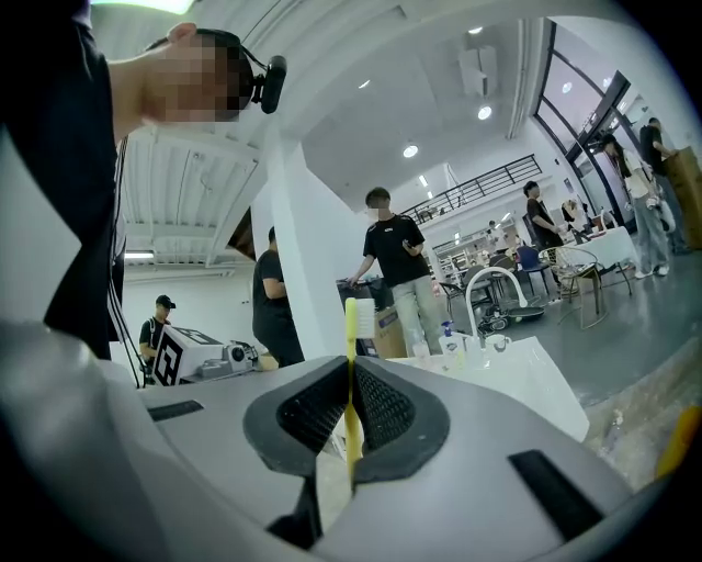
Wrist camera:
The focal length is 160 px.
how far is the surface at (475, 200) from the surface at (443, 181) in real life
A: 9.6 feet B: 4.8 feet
B
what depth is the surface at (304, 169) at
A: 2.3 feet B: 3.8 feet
B
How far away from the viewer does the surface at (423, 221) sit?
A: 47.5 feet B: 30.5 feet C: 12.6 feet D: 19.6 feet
D
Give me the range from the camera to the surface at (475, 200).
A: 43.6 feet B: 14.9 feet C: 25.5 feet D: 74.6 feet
B
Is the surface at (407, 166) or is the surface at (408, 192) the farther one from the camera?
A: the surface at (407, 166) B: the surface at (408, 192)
B
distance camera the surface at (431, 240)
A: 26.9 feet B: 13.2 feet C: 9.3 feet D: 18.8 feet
D
